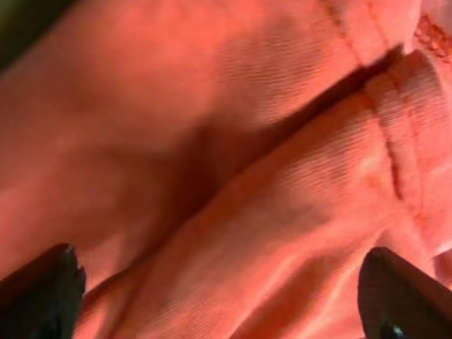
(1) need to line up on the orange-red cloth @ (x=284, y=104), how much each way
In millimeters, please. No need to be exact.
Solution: 14 to the right / 33 up
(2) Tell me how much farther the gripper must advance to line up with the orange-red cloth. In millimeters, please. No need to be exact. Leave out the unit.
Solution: 14
